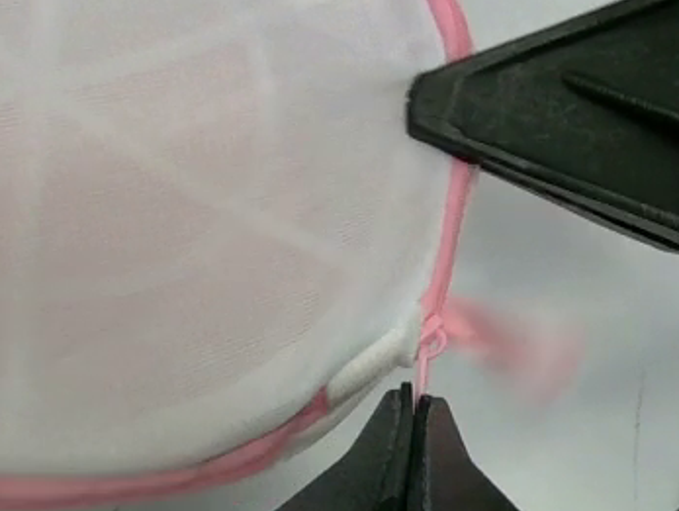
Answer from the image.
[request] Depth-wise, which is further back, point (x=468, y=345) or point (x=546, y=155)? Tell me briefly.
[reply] Point (x=468, y=345) is farther.
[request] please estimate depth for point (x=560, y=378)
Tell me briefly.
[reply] The depth is 406 mm.
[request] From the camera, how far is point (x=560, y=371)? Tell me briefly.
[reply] Its depth is about 408 mm.
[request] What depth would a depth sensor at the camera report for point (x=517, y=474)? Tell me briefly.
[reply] Looks like 362 mm.
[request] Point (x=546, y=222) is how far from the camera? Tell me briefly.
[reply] 449 mm or so.
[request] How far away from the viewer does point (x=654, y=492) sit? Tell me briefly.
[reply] The depth is 421 mm.
